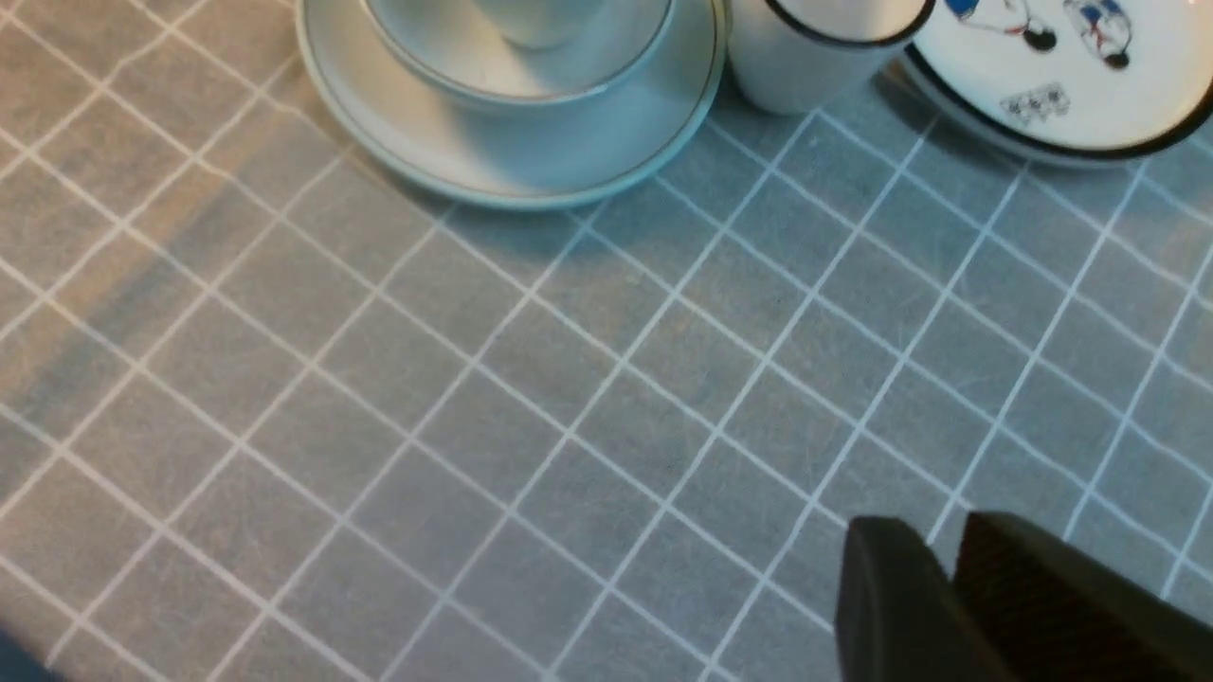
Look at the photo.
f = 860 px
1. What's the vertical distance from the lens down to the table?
0.339 metres.
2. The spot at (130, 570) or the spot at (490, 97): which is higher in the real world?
The spot at (490, 97).
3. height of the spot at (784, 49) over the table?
0.063 metres.
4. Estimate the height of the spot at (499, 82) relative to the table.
0.036 metres.
